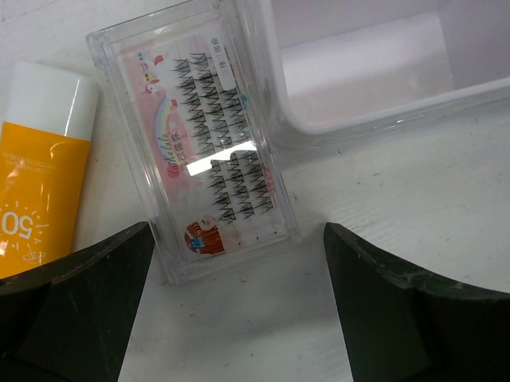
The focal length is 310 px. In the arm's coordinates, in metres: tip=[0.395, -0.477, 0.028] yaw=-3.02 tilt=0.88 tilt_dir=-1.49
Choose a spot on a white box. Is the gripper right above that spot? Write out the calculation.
White box: pixel (366, 107)
Spot straight below the gripper: (237, 228)
Offset right in the image ≈ 0.060 m
Offset up in the image ≈ 0.058 m
Image right, in the arm's axes = (cos(yaw), sin(yaw)) = (cos(-3.02), sin(-3.02)) = (-0.993, -0.121)
Image up, in the arm's axes = (-sin(yaw), cos(yaw)) = (0.121, -0.993)
Move = offset right · image right + offset up · image up = 0.060 · (-0.993, -0.121) + 0.058 · (0.121, -0.993) = (-0.053, -0.065) m
Goal = tip + move = (0.395, -0.477) + (-0.053, -0.065) = (0.342, -0.542) m
Length of the move = √((-0.053)² + (-0.065)²) = 0.084 m
Lined up (within 0.02 m)? 0.084 ≥ 0.02, so no
